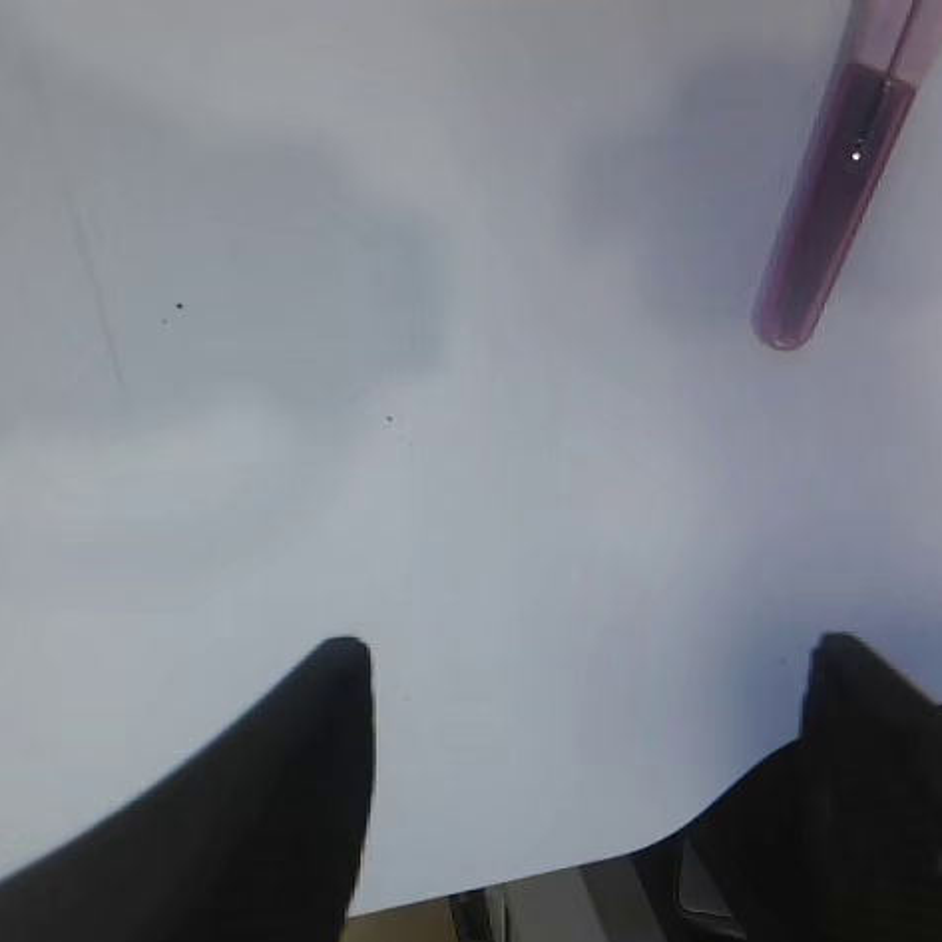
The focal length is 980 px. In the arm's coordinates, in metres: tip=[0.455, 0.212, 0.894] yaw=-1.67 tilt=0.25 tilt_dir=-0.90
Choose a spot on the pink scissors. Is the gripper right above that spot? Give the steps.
Pink scissors: at (893, 44)
Going straight down, the gripper lands at: (491, 478)
Error right in the picture ≈ 0.097 m
Error up in the picture ≈ 0.104 m
Picture right, in the arm's axes = (cos(yaw), sin(yaw)) = (cos(-1.67), sin(-1.67)) = (-0.099, -0.995)
Picture up, in the arm's axes = (-sin(yaw), cos(yaw)) = (0.995, -0.099)
Move = error right × picture right + error up × picture up = 0.097 × (-0.099, -0.995) + 0.104 × (0.995, -0.099) = (0.094, -0.107) m
Goal = tip + move = (0.455, 0.212) + (0.094, -0.107) = (0.549, 0.105) m
Distance to move = √(0.094² + (-0.107)²) = 0.142 m
Lined up (within 0.02 m)? 0.142 ≥ 0.02, so no
